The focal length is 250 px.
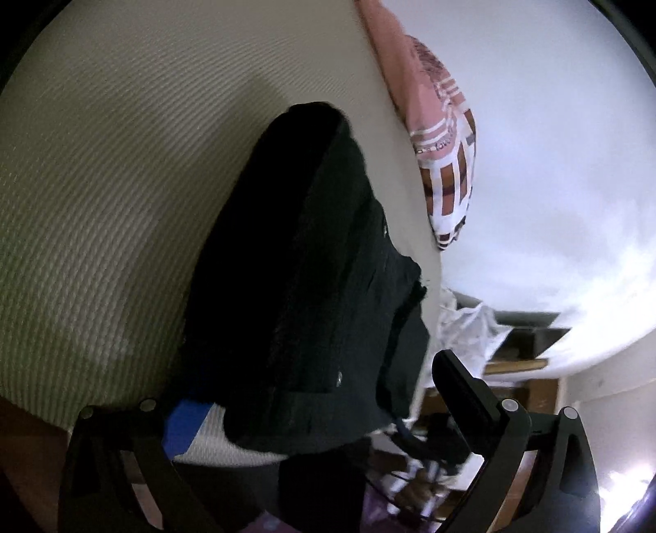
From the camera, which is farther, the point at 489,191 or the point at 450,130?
the point at 489,191

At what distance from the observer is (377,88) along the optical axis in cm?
28.0

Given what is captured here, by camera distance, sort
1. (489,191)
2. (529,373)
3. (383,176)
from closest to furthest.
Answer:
(383,176) → (489,191) → (529,373)

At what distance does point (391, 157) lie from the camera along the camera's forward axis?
0.319 metres

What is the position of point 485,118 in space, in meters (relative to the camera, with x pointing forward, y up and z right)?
(0.449, 0.400, 0.393)

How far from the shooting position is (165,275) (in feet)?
0.271

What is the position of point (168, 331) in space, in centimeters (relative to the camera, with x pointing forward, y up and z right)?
(8.4, -2.1, -6.3)

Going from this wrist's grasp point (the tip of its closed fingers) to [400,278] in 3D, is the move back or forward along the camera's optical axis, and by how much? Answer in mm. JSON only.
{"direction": "forward", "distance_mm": 174}

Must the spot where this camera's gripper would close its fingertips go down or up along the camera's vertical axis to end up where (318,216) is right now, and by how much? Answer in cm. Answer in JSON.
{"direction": "up", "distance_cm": 6.1}

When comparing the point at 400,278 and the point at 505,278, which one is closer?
the point at 400,278

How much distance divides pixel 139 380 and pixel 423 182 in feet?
1.787

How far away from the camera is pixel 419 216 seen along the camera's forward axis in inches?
19.06

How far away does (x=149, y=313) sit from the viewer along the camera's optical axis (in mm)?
77

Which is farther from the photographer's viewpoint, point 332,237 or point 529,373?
point 529,373

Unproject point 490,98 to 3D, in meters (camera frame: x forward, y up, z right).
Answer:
(0.394, 0.428, 0.384)

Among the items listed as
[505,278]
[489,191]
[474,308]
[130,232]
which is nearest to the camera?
[130,232]

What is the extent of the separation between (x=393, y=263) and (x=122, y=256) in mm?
254

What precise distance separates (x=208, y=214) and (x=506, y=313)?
167.3 cm

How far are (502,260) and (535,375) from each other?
6.744ft

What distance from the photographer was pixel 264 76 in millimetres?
112

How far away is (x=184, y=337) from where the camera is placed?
9.0 centimetres

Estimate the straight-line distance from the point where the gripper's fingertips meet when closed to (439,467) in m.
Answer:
0.366

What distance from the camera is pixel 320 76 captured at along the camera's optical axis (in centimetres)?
16.0

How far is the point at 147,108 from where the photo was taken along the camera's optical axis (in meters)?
0.063

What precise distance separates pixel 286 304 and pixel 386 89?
0.395m

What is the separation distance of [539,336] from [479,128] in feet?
7.735

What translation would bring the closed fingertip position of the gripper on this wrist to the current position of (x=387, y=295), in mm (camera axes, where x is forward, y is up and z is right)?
(134, 16, 62)
